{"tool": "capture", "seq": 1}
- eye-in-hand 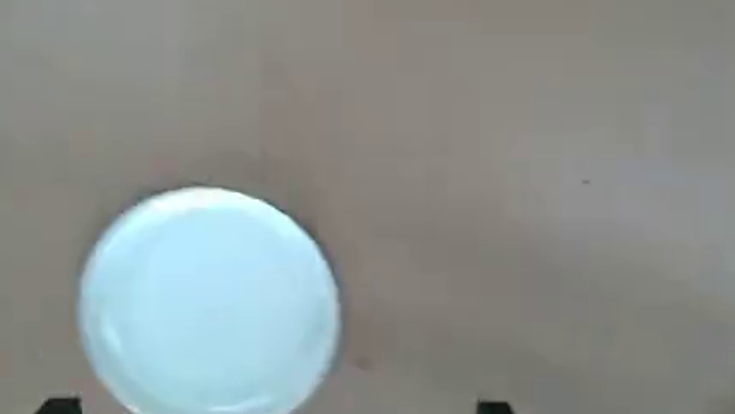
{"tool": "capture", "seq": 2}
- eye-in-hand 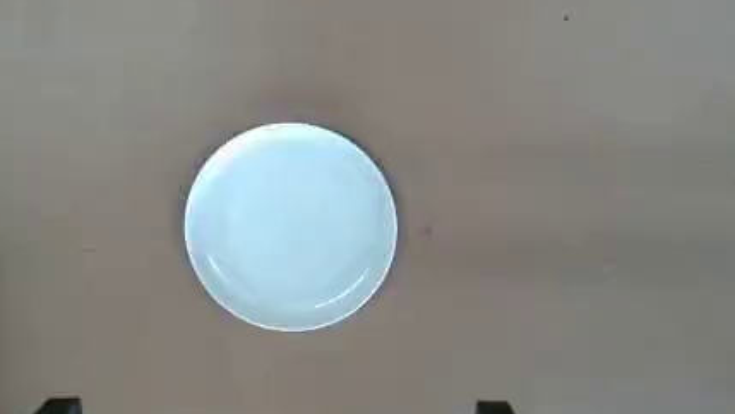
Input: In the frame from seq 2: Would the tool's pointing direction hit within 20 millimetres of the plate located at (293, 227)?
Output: No
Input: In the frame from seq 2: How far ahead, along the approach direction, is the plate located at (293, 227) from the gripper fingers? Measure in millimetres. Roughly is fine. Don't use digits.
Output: Four hundred thirty-one millimetres
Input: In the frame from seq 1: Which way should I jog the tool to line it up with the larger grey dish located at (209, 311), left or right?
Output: Left
